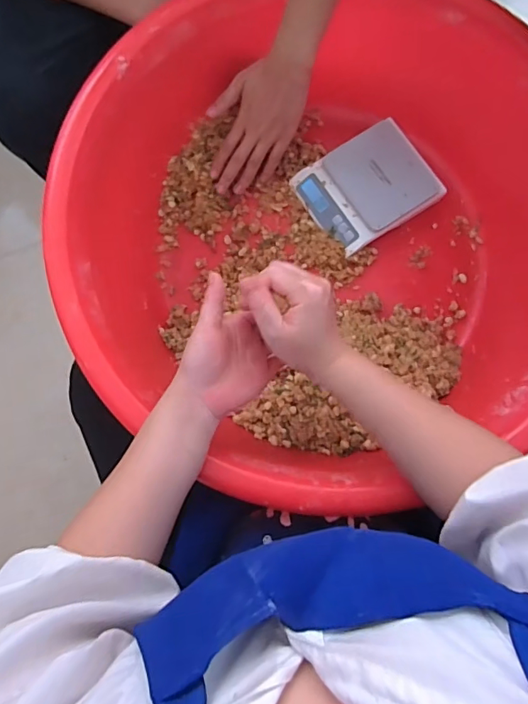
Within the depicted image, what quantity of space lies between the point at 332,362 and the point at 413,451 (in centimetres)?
10.7

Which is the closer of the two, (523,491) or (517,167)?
(523,491)

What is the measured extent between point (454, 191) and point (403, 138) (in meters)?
0.113

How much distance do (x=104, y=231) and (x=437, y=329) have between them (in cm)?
47.2

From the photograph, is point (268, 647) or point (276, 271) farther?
point (276, 271)

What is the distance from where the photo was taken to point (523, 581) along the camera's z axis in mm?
327

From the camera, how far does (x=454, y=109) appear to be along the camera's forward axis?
638 millimetres

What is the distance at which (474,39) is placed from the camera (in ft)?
1.866

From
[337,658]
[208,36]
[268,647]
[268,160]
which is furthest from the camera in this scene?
[268,160]

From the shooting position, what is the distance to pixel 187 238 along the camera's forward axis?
0.706 meters

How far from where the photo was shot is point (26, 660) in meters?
0.320

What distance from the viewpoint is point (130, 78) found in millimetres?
536

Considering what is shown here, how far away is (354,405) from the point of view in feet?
1.426

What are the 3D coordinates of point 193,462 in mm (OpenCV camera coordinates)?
(-64, 99, 445)

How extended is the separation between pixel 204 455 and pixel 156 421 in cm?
5.7

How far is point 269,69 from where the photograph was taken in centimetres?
58.9

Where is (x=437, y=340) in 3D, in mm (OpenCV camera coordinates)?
(244, -20, 649)

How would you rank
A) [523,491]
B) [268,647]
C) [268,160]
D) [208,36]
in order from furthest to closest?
[268,160], [208,36], [523,491], [268,647]

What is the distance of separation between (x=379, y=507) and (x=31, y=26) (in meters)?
0.711

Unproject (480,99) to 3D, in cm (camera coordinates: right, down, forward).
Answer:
(29.7, -34.8, 60.7)

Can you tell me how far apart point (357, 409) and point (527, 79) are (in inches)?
18.66

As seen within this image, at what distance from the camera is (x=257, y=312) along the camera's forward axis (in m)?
0.414

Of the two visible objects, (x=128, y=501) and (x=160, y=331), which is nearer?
(x=128, y=501)
